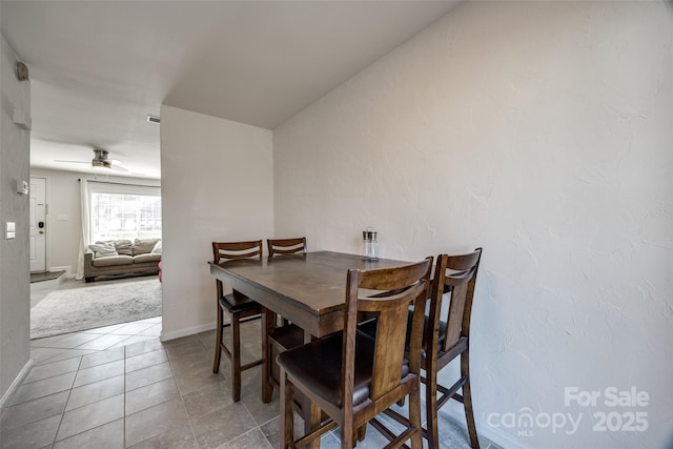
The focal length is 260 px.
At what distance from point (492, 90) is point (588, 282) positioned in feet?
3.38

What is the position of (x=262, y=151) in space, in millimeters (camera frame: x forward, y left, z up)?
(3391, 981, 960)

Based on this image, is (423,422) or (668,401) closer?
(668,401)

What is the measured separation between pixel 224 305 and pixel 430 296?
4.62 feet

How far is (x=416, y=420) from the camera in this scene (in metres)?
1.01

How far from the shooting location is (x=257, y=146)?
11.0ft

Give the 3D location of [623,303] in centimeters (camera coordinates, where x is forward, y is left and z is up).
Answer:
(101, -113, -31)

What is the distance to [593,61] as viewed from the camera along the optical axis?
3.51 feet

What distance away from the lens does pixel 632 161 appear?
0.98 metres

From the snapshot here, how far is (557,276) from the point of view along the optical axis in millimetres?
1163

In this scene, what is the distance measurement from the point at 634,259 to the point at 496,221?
498mm

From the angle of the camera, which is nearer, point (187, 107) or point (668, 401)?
point (668, 401)

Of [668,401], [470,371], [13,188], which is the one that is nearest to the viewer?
[668,401]

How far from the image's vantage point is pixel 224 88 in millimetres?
2404

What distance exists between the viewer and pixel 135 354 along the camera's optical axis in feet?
7.57

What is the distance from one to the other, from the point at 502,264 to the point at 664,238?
21.5 inches

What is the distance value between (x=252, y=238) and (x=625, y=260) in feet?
10.5

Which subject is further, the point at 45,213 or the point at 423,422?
the point at 45,213

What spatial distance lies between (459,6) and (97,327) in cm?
446

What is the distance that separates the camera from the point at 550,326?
3.90ft

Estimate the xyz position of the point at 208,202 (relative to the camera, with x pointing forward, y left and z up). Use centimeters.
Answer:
(296, 148, 26)

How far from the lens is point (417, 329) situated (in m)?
0.96

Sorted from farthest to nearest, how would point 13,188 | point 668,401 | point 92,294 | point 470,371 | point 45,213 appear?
point 45,213
point 92,294
point 13,188
point 470,371
point 668,401
